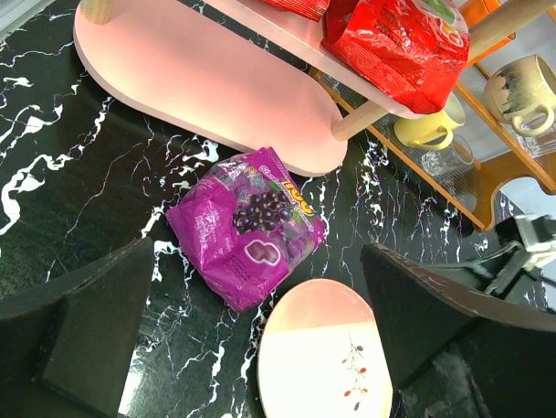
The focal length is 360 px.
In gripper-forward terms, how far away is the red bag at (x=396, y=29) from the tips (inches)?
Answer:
Something like 8.0in.
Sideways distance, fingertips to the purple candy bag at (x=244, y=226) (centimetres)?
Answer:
2.1cm to the left, approximately.
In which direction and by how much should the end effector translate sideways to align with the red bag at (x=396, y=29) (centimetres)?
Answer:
10.5cm to the right or so.
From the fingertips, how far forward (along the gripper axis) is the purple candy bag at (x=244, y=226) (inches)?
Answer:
Something like 5.6in.
